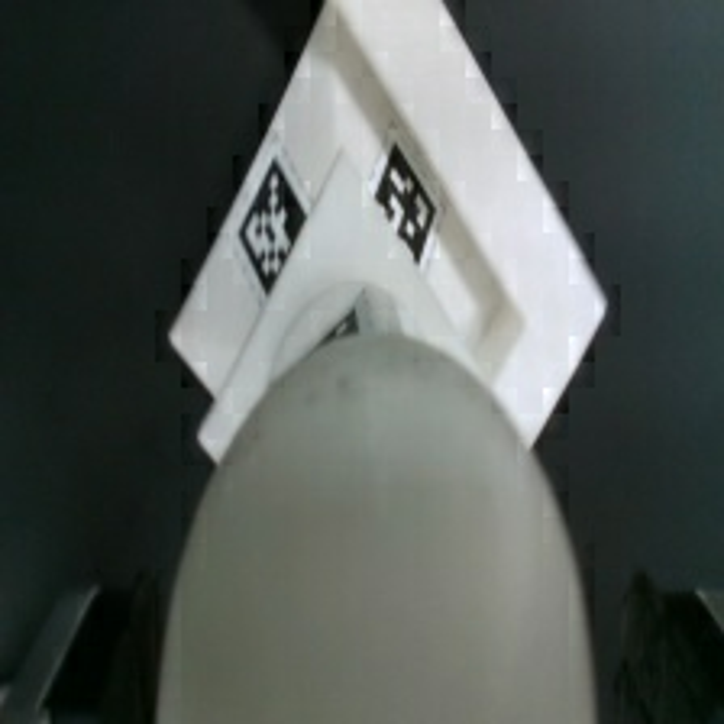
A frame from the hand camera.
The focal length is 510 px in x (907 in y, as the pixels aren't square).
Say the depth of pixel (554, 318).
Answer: The photo places pixel (554, 318) at a depth of 17.2 cm.
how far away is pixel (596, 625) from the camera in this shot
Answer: Pixel (596, 625) has a depth from the camera of 23.2 cm.
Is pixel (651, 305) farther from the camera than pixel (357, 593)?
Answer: yes
